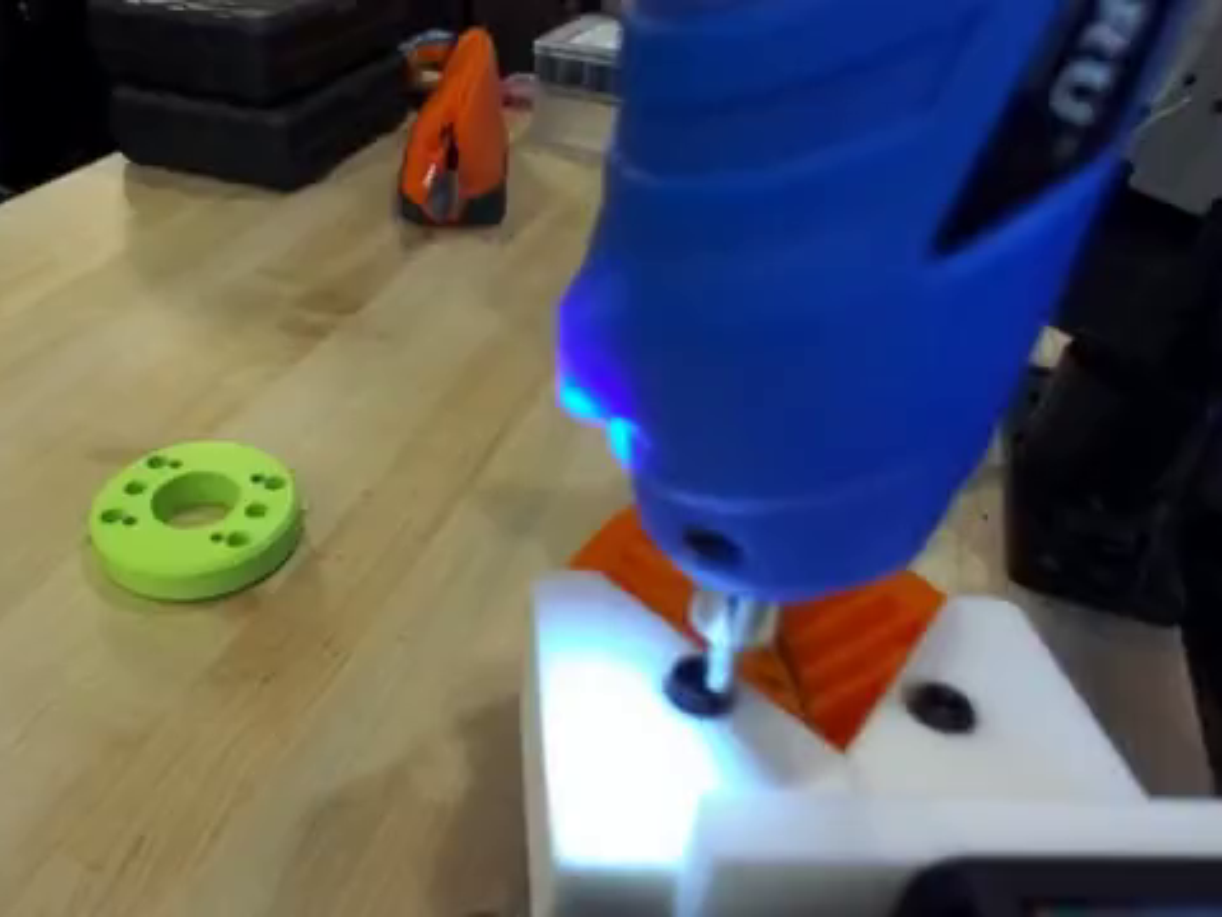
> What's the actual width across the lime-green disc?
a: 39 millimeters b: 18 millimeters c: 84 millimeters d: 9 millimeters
c
